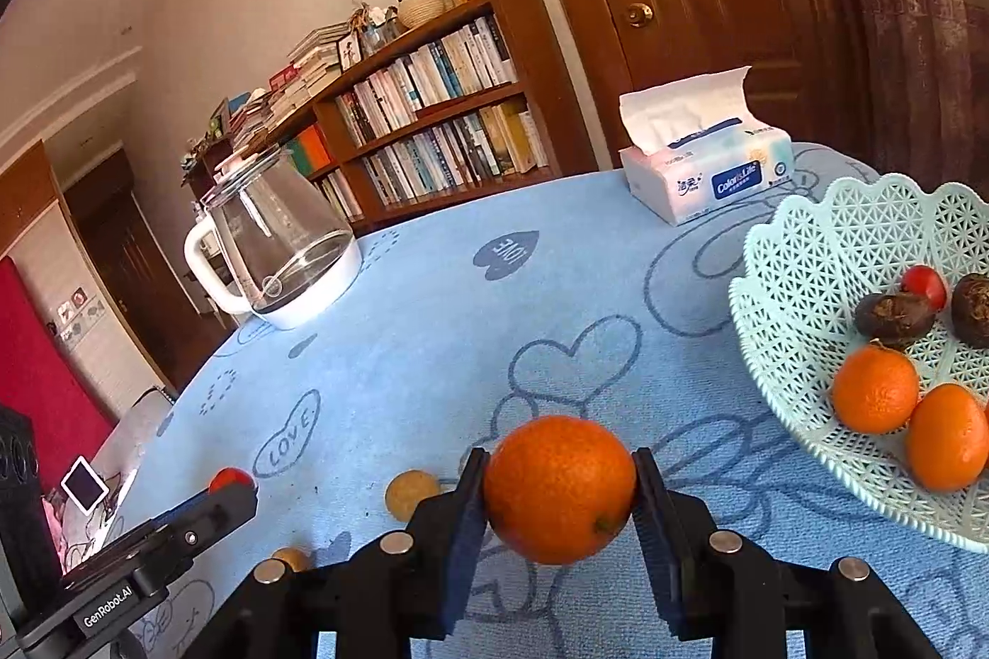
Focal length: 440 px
Tap the orange at column 560, row 480 on its left side, camera view. Does the orange at column 560, row 480 end up farther or closer, relative to the fruit at column 874, row 394? -> Closer
Is there more horizontal room between the lattice basket at column 815, row 259 and the left edge of the photo than between it and the right edge? -> Yes
If the orange at column 560, row 480 slid steadily rightward across the picture while the fruit at column 874, row 394 stayed put, would their side-to-side gap shrink at first? -> Yes
